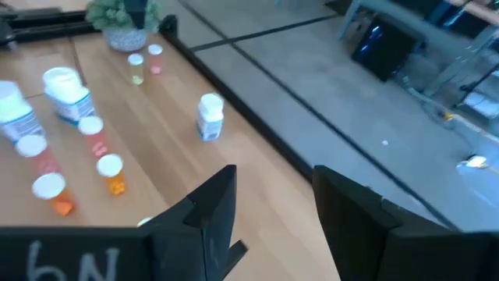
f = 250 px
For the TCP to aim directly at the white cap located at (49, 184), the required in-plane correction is 22.6 cm to the left and 8.4 cm down.
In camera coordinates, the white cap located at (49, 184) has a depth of 26.6 cm.
